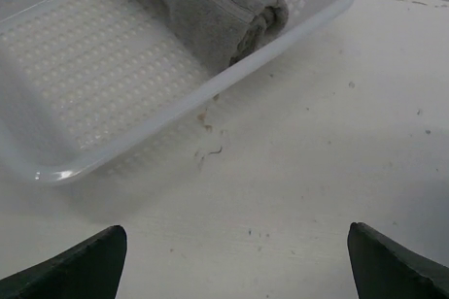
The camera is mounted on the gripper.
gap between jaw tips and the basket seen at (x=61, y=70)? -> 33.6 centimetres
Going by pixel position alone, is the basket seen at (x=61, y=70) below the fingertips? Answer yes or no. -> no
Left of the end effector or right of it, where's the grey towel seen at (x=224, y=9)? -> left
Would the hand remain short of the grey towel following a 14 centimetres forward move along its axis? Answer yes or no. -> yes
